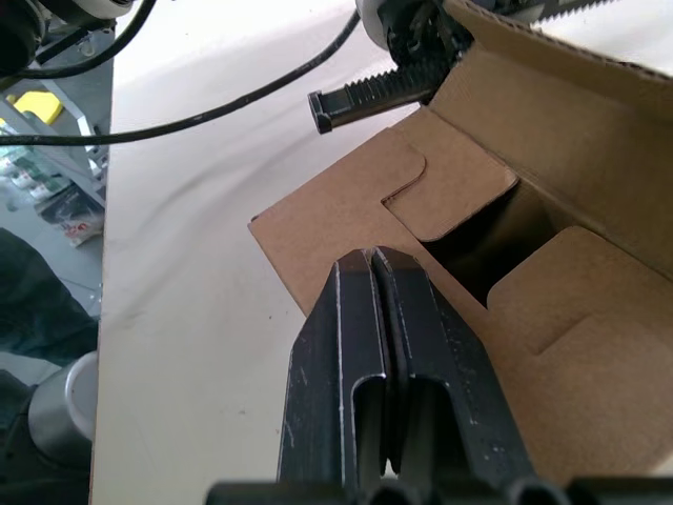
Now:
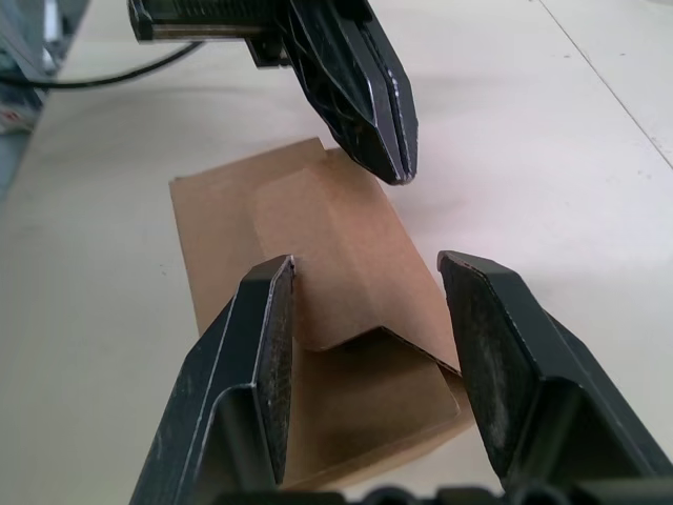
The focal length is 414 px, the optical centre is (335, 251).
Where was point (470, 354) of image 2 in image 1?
on the gripper
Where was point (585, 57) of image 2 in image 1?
out of view
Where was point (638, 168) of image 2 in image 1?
out of view
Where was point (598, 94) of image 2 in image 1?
out of view
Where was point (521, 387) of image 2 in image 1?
on the gripper
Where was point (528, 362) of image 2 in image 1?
on the gripper
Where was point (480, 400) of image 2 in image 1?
on the gripper
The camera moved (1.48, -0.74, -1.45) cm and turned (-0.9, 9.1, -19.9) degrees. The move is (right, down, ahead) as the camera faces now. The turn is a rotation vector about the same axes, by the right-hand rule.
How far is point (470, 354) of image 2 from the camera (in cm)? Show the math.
In image 1: it moves with the camera, so can't triangulate
Depth by eye ≈ 8.1 cm
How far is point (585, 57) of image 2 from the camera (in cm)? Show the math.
In image 1: out of view, so can't triangulate
Depth by eye ≈ 31.4 cm
